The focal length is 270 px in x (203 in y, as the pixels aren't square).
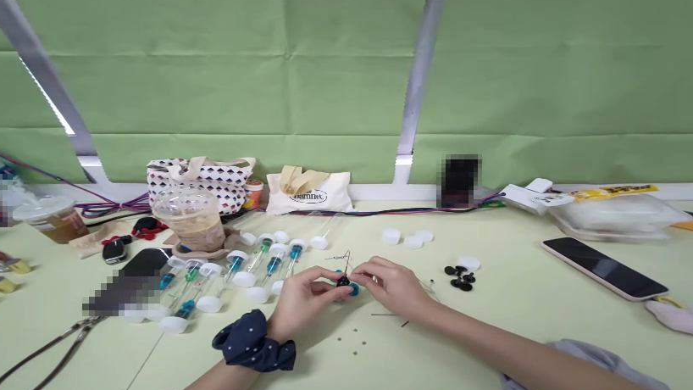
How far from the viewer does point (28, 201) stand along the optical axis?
0.485m

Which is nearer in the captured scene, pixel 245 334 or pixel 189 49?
pixel 245 334

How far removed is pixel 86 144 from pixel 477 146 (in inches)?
38.43

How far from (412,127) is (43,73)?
818 millimetres

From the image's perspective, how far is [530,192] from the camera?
630mm

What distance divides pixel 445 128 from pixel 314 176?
1.018 feet

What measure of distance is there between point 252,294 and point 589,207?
0.672 m

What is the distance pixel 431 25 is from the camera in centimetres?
52.4

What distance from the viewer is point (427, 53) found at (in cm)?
54.7

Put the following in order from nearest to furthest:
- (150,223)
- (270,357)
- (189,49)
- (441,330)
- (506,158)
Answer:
(270,357)
(441,330)
(189,49)
(150,223)
(506,158)

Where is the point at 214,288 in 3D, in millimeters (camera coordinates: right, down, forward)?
(-215, 202, 413)

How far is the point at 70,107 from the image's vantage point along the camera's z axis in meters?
0.600

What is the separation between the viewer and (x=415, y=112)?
631 mm

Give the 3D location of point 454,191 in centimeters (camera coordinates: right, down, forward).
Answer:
(38.9, -1.4, 101.8)

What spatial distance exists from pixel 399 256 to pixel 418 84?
1.539ft

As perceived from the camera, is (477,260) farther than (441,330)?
Yes

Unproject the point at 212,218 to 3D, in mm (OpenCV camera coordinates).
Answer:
(-234, 55, 451)

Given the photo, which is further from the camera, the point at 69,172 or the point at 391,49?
the point at 69,172

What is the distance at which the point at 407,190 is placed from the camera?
691 millimetres

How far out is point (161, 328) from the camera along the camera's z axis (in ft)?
1.133

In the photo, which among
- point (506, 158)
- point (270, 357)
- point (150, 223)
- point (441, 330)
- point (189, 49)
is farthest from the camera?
point (506, 158)

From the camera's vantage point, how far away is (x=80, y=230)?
532 mm

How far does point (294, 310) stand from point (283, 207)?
1.175 ft
